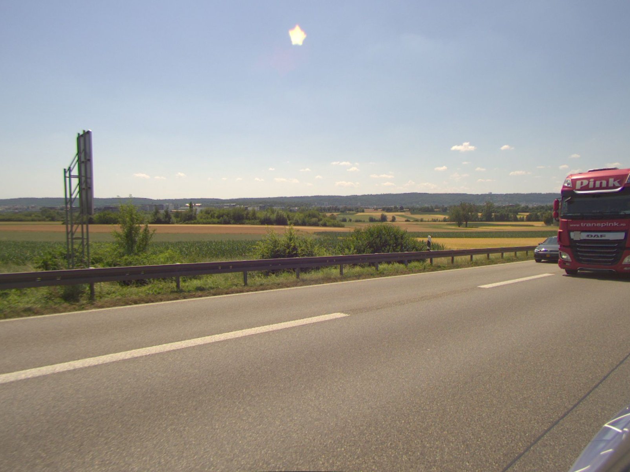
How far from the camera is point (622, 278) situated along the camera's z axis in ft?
43.7

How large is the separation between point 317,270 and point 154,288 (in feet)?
24.3

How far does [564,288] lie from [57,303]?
12413 mm

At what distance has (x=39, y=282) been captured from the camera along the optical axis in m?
7.53

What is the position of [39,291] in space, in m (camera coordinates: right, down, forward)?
(-5.82, 1.13, 8.09)

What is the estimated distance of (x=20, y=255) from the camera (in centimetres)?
3596

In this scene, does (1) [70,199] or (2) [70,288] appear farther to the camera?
(1) [70,199]

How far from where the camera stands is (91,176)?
9.19m

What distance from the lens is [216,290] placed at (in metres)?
9.75

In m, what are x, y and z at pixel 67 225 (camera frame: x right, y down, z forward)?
(-6.25, -0.26, 9.66)

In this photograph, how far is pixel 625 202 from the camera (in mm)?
15296

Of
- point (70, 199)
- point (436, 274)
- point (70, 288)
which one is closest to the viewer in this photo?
point (70, 288)

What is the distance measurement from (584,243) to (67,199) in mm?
16749

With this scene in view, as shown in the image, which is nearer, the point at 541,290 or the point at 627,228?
the point at 541,290

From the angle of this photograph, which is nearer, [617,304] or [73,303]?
[73,303]

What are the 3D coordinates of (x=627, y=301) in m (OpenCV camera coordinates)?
(6.91, 1.38, 8.88)

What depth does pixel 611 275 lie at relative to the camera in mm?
14241

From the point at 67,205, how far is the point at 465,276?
40.1 ft

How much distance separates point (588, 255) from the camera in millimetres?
14349

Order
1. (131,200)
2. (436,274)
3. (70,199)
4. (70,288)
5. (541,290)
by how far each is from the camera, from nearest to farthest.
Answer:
(70,288)
(70,199)
(541,290)
(131,200)
(436,274)

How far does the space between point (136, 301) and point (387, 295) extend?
5.73 m

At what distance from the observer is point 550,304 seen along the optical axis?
8386 mm

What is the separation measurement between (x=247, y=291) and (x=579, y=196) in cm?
1284
